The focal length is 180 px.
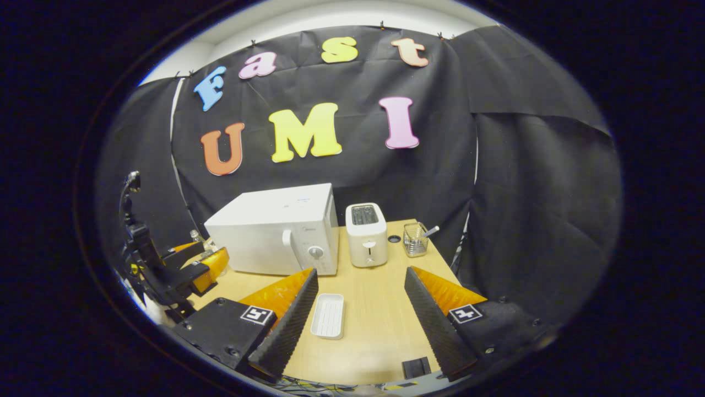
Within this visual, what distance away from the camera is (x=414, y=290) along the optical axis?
11.1 cm

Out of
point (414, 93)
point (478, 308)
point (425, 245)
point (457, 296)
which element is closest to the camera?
point (478, 308)

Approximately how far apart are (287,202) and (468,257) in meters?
1.127

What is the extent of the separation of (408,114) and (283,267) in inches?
36.12

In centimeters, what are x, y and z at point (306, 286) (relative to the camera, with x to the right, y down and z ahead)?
(-3.5, 6.8, 11.0)

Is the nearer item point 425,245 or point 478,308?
point 478,308

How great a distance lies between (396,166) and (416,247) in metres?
0.475

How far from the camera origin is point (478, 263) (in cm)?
81.5

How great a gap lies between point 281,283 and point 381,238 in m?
0.424

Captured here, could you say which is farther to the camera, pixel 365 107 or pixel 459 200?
pixel 459 200

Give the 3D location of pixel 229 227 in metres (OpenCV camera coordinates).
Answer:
(-0.389, 0.084, 0.434)

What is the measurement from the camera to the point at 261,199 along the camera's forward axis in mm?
598

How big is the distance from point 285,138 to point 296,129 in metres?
0.078

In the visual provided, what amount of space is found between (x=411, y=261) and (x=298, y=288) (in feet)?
1.737

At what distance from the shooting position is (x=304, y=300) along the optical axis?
9.9cm

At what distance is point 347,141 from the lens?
31.72 inches

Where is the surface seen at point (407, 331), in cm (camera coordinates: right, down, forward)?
(12.6, 35.0, 29.8)

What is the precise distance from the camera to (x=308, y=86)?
691 mm

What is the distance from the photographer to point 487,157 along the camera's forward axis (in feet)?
2.207

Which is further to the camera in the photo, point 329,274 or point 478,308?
point 329,274

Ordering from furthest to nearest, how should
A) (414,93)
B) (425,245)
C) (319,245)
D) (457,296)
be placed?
(414,93) → (425,245) → (319,245) → (457,296)

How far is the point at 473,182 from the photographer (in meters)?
0.833

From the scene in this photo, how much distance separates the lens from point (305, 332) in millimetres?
315
